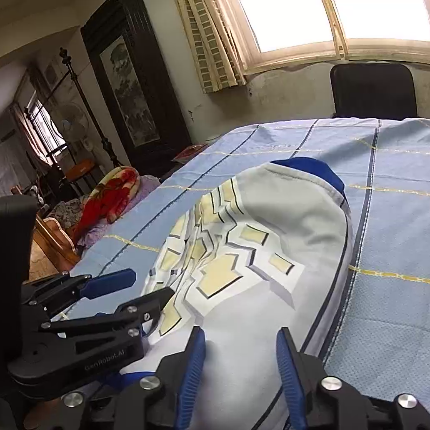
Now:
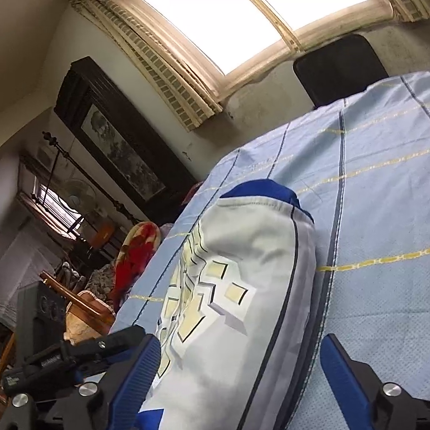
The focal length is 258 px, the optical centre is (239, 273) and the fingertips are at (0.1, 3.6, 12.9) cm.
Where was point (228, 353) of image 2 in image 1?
[272, 323]
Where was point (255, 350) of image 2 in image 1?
[300, 327]
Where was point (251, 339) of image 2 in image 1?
[297, 314]
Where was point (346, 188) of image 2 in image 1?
[374, 200]
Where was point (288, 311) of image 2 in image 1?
[333, 297]
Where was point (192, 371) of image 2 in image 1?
[221, 335]
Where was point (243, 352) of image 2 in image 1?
[289, 326]
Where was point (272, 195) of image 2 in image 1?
[328, 180]
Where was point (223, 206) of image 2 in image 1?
[274, 173]
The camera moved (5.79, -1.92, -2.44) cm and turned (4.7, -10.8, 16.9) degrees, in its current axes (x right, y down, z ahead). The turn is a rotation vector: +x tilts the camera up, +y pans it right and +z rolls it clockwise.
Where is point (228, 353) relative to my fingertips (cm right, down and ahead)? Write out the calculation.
Match in image 1: (272, 323)
Lens distortion: small
Corrected for the turn = (272, 323) rotated by (-4.7, 10.8, -16.9) degrees = (341, 328)
Shift in x = 341 - 228 = 113 px
Pixels from centre = 341 - 239 = 102 px
Depth = (focal length * move right - pixels from centre * move ahead) / shift = (258 * 5.79 - 102 * (-2.44)) / 113 = (1493.82 - (-248.88)) / 113 = 1742.7 / 113 = 15.4 cm
Right of the camera = (x - centre x) * depth / focal length = (228 - 239) * 15.4 / 258 = -0.7 cm
Down from the camera = (y - centre y) * depth / focal length = (353 - 273) * 15.4 / 258 = 4.8 cm
Offset = (right, down, depth) - fingertips = (-0.7, 4.8, 15.4) - (0.1, 3.6, 12.9) = (-0.8, 1.2, 2.5) cm
Would the fingertips close on that exact spot? no
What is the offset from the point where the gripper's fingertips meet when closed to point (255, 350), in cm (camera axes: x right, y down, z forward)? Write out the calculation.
Match in image 1: (300, 327)
Lens distortion: small
Corrected for the turn = (300, 327) rotated by (-4.7, 10.8, -16.9) degrees = (373, 324)
Shift in x = 373 - 255 = 118 px
Pixels from centre = 373 - 239 = 134 px
Depth = (focal length * move right - pixels from centre * move ahead) / shift = (258 * 5.79 - 134 * (-2.44)) / 118 = (1493.82 - (-326.96)) / 118 = 1820.78 / 118 = 15.4 cm
Right of the camera = (x - centre x) * depth / focal length = (255 - 239) * 15.4 / 258 = 1.0 cm
Down from the camera = (y - centre y) * depth / focal length = (350 - 273) * 15.4 / 258 = 4.6 cm
Offset = (right, down, depth) - fingertips = (1.0, 4.6, 15.4) - (0.1, 3.6, 12.9) = (0.9, 1.0, 2.5) cm
Would the fingertips close on that exact spot? no
